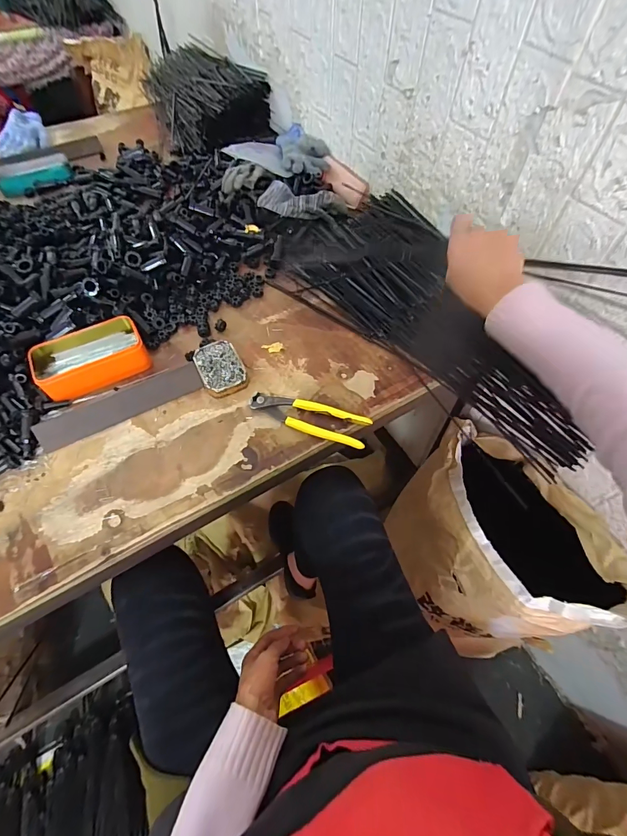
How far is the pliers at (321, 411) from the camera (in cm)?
52.0
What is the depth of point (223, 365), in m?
0.546
